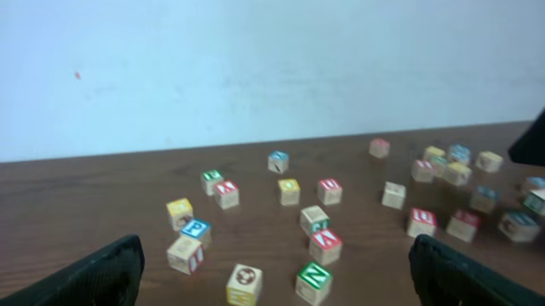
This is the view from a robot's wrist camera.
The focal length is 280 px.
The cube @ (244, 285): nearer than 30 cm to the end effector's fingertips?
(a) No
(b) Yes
(b)
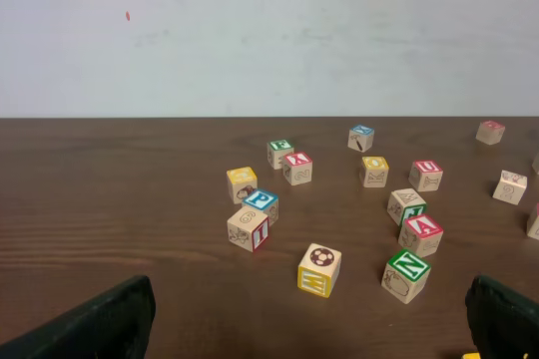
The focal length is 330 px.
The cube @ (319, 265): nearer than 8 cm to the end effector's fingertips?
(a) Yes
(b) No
(b)
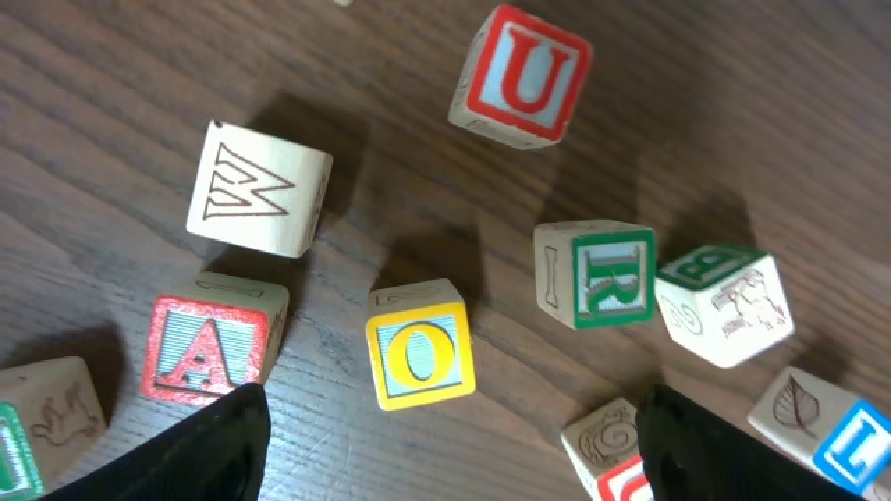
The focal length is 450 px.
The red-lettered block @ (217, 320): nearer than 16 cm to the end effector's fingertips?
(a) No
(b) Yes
(b)
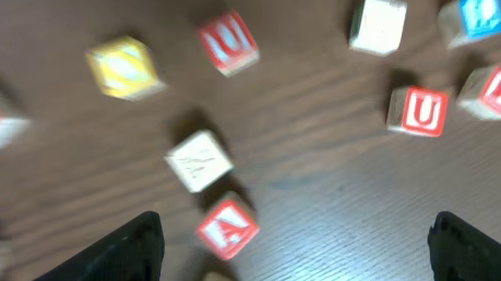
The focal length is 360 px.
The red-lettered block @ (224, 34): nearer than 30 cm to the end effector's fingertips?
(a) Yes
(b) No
(a)
